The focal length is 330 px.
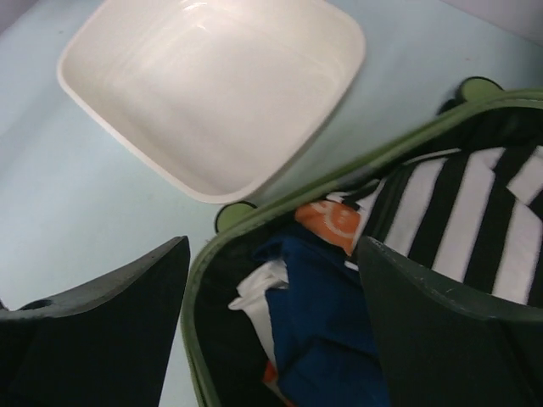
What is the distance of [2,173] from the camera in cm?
50.3

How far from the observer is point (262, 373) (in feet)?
1.033

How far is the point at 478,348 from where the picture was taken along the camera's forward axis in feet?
0.202

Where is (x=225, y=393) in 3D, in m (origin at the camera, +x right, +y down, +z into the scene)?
(-0.041, 0.155, 0.271)

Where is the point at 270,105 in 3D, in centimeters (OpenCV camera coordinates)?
(-0.7, -13.6, 45.2)

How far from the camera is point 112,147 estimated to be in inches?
18.88

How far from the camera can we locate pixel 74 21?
22.63 inches

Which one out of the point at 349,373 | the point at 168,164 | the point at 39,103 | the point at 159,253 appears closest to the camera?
the point at 159,253

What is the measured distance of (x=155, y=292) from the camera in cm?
10.9

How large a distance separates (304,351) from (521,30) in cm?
46.3

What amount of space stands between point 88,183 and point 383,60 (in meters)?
0.443

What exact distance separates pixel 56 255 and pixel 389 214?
43.3cm

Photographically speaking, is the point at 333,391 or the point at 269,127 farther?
the point at 269,127

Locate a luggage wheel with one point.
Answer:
(233, 216)

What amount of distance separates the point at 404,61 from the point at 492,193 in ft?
0.880

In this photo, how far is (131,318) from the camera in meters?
0.091

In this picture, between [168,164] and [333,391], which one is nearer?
[333,391]

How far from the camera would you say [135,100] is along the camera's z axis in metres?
0.495
